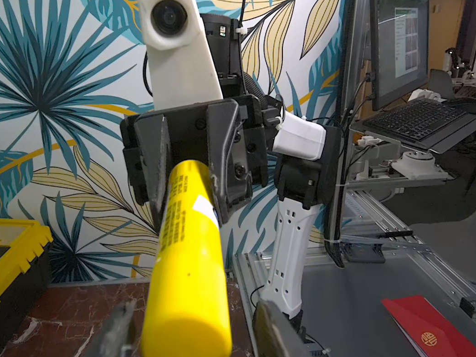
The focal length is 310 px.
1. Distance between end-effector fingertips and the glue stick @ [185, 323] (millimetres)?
17mm
